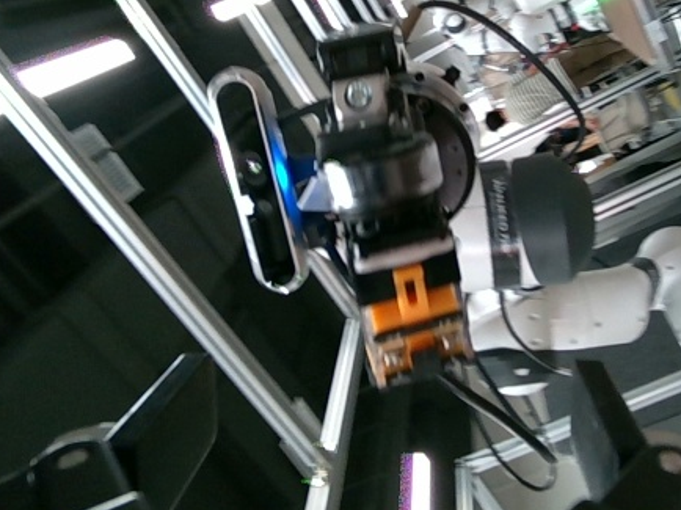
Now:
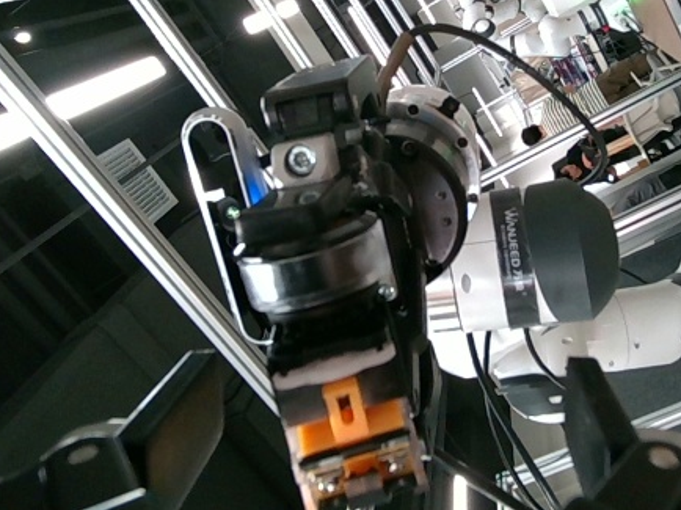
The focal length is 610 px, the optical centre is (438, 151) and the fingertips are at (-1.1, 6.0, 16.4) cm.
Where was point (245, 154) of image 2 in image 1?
[267, 113]
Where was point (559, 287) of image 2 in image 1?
[542, 252]
